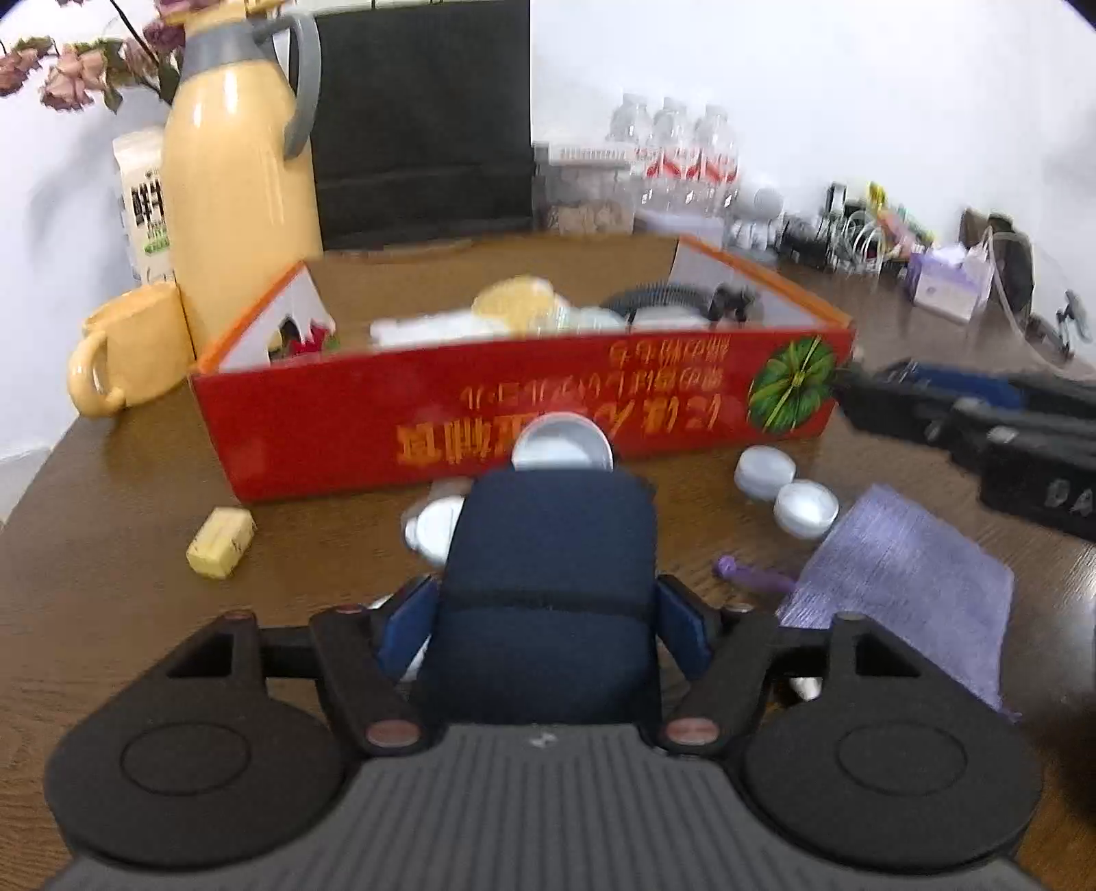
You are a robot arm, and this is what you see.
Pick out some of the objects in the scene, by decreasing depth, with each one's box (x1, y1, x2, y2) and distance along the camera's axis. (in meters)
- clear plastic water bottle: [694, 104, 738, 215], 0.587 m
- clear plastic water bottle: [648, 97, 695, 213], 0.584 m
- clear plastic water bottle: [608, 93, 652, 147], 0.562 m
- clear plastic container: [534, 146, 639, 234], 0.503 m
- yellow mug: [68, 282, 195, 416], 0.298 m
- yellow thermos jug: [161, 0, 322, 356], 0.297 m
- small white round container: [734, 446, 796, 501], 0.232 m
- small white round container: [512, 413, 613, 470], 0.214 m
- small white round container: [774, 480, 839, 540], 0.207 m
- small white round container: [404, 496, 464, 567], 0.199 m
- red cardboard box: [192, 236, 853, 502], 0.193 m
- purple plastic object: [713, 555, 797, 595], 0.192 m
- yellow block: [186, 507, 256, 579], 0.184 m

